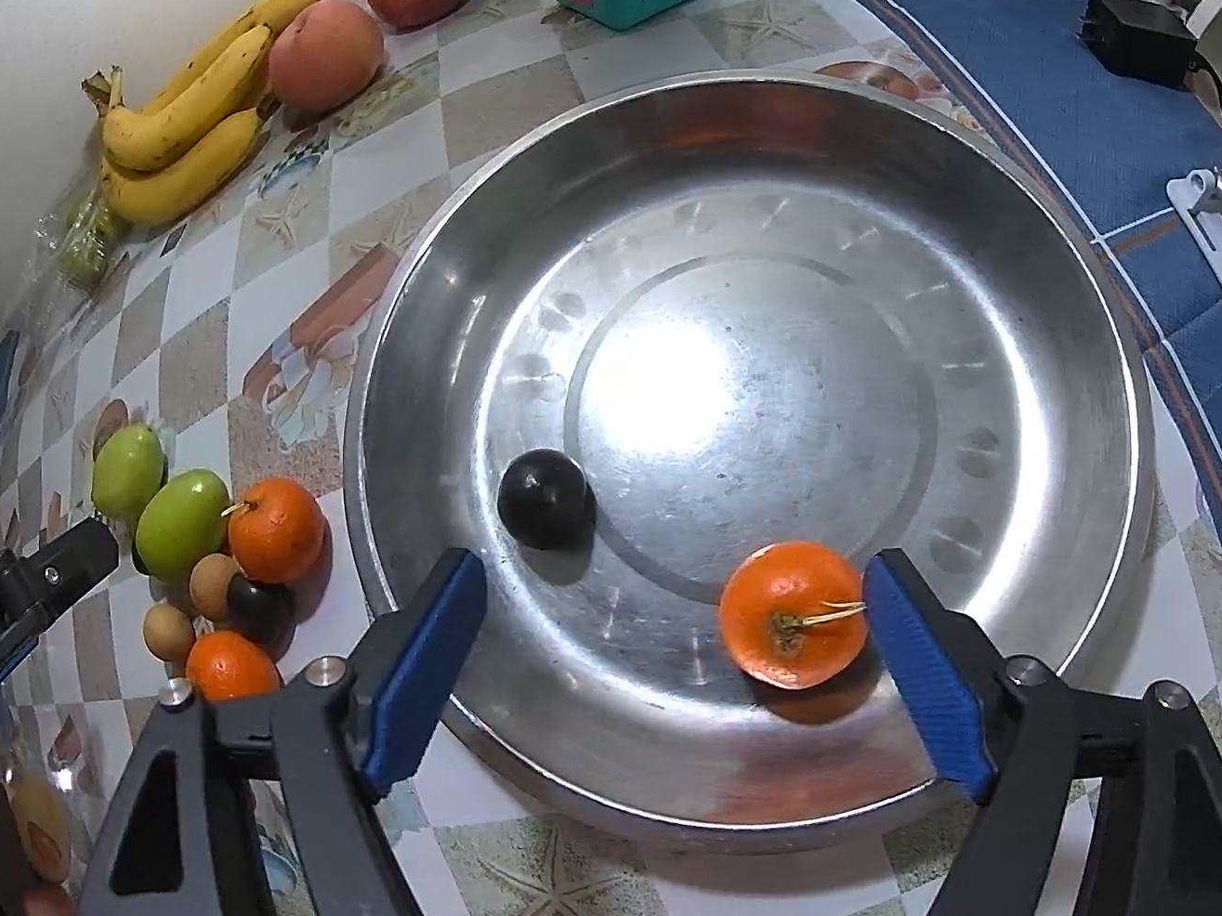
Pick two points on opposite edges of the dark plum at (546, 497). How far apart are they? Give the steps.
Real span ≈ 2.8 cm
Edges: (546, 450), (546, 551)
Apparent span = 551 − 450 = 101 px
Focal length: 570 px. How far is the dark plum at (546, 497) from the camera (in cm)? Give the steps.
Depth = focal length × real span ÷ apparent span = 570 × 2.8 ÷ 101 = 15.8 cm
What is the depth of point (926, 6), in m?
0.233
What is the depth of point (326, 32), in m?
0.221
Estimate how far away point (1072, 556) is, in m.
0.124
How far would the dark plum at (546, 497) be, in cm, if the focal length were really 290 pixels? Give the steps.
Depth = focal length × real span ÷ apparent span = 290 × 2.8 ÷ 101 = 8.0 cm
